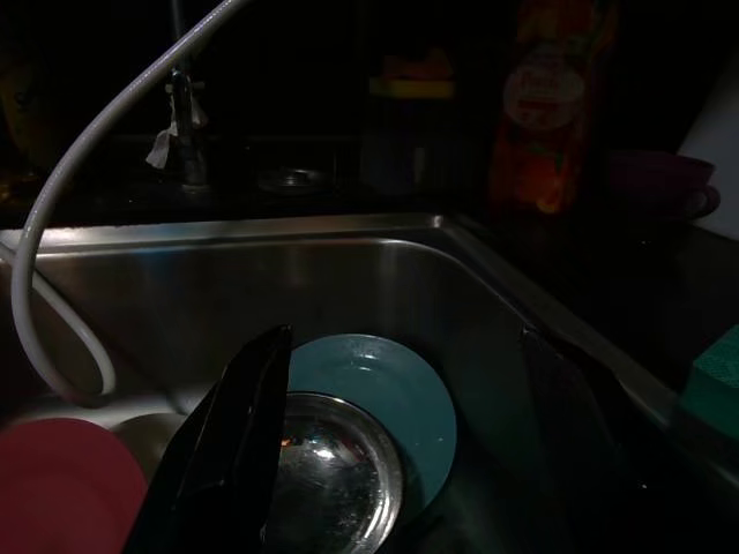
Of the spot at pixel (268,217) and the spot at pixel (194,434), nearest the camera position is the spot at pixel (194,434).
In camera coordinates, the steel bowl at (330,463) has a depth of 386 mm.
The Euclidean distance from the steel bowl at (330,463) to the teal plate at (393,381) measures 135 mm.
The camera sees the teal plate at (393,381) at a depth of 501 mm.
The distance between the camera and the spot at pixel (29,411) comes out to 438 mm.
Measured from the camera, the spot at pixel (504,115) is 468 mm away.
